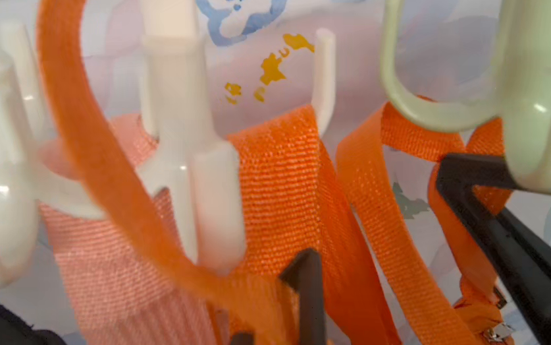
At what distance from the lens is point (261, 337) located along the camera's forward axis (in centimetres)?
9.3

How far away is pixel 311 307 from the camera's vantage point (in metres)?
0.092

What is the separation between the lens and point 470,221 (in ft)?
0.597

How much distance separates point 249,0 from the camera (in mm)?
282

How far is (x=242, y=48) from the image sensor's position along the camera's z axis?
29.9cm

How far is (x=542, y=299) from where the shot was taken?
0.157m

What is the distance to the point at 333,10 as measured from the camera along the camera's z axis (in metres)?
0.294

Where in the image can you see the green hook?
[540, 80]

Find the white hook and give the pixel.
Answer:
[173, 88]

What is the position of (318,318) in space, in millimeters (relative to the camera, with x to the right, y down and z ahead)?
(8, 25, 90)

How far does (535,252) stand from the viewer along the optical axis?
171mm

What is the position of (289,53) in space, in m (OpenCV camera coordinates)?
(0.009, -0.080, 0.307)
